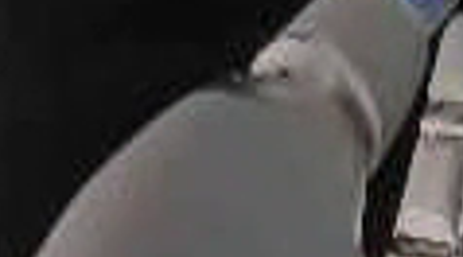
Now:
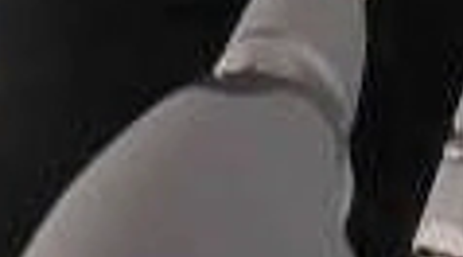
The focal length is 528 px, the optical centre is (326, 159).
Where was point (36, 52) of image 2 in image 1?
out of view
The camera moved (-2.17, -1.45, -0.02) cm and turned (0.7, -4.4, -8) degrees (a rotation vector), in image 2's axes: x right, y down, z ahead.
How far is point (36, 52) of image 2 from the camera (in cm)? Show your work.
Same point in image 1: out of view, so can't triangulate
Depth by eye ~ 112.5 cm
